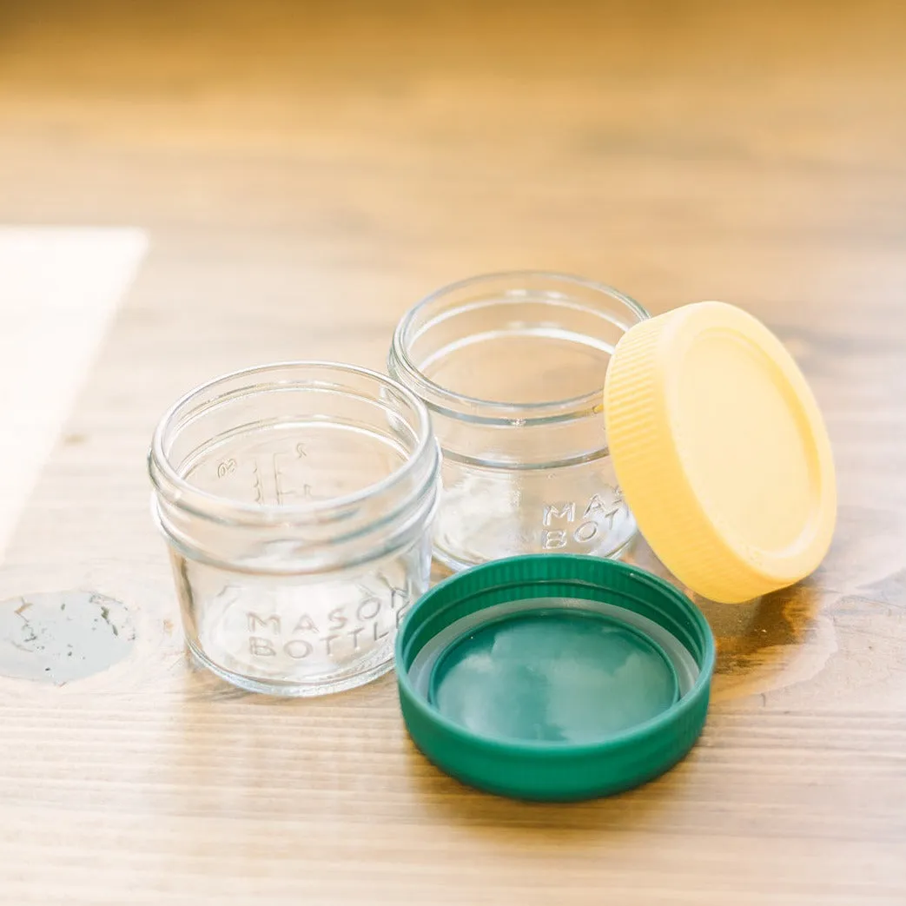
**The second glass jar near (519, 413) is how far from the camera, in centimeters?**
50.4cm, roughly.

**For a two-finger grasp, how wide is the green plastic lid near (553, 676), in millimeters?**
Roughly 71mm.

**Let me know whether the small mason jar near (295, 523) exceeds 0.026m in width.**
Yes.

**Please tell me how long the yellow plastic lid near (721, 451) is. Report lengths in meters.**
close to 0.070m

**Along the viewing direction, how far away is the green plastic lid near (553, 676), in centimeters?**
47.2cm from the camera.

